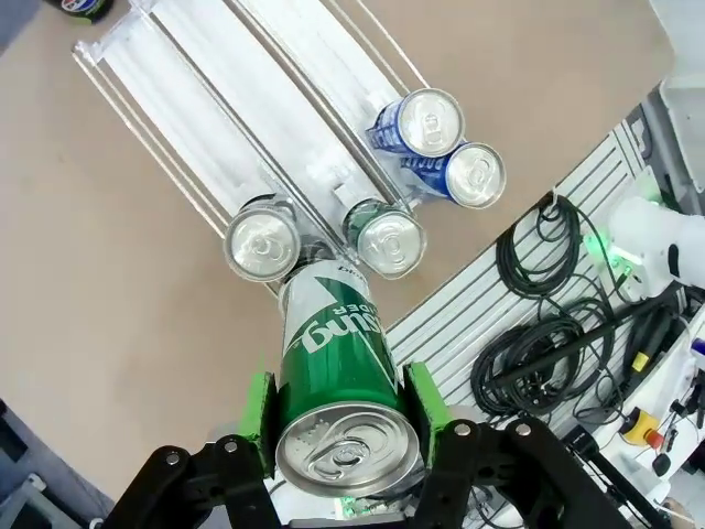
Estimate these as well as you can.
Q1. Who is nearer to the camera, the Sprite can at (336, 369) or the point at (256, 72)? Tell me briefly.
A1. the Sprite can at (336, 369)

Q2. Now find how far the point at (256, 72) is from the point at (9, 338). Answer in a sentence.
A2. I get 480 mm.

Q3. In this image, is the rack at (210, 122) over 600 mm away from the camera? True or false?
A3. false

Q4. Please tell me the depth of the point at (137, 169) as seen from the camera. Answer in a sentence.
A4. I'd say 378 mm.

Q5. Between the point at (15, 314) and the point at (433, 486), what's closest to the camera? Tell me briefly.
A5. The point at (433, 486), by the look of it.

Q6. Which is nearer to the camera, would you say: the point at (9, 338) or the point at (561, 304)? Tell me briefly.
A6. Looks like the point at (9, 338).

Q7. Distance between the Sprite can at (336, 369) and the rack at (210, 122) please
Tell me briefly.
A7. About 332 mm.

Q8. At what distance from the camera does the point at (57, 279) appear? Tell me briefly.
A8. About 394 mm from the camera.

